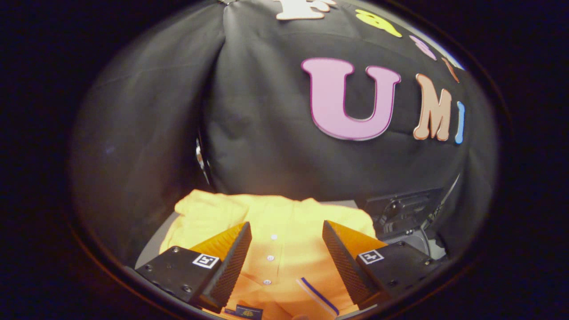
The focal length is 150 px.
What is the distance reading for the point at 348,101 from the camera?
0.34m

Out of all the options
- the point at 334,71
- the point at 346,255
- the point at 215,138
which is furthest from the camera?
the point at 215,138

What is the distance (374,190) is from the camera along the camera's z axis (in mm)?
479

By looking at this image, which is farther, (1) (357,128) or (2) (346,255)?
(1) (357,128)

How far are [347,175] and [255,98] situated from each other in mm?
387

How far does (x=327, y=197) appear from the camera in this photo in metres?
0.49

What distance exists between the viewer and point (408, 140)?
381 mm

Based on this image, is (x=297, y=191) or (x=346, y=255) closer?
(x=346, y=255)

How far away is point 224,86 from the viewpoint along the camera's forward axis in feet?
1.07

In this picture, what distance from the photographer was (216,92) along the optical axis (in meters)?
0.33

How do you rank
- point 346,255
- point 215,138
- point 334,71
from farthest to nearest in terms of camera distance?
point 215,138, point 334,71, point 346,255

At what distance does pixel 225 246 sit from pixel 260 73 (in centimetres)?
42.2

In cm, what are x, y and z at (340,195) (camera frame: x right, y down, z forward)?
(18.4, 12.2, 48.5)

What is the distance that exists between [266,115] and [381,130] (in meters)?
0.35

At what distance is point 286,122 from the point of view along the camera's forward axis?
0.38 m

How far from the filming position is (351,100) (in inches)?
13.22

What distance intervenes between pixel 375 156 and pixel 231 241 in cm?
47.1

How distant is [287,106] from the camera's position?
35.7 centimetres

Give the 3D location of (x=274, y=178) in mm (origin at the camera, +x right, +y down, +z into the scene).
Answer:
(-44, 47, 458)

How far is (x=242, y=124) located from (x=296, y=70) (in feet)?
0.76

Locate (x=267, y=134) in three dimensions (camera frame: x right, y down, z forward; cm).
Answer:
(-5.8, -10.1, 39.6)

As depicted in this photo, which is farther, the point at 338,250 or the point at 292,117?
the point at 292,117

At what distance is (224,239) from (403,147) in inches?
22.44
